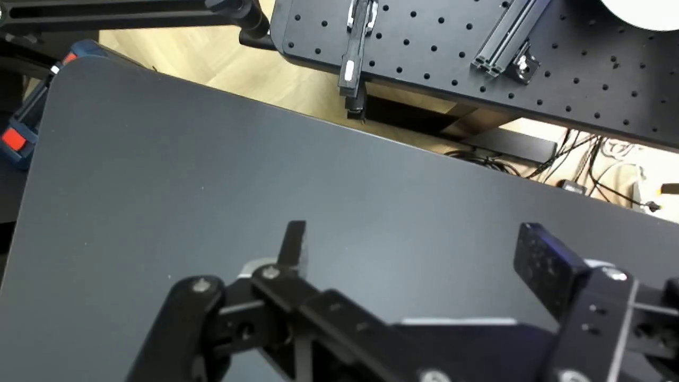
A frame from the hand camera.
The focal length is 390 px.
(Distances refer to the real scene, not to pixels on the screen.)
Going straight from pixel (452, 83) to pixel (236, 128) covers 25.6 cm.
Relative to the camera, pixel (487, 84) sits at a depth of 44.8 cm.
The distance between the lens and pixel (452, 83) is 45.6 cm.
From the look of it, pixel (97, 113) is 45.3 cm from the camera.
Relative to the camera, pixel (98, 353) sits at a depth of 46.4 cm.
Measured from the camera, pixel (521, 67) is 43.6 cm away.
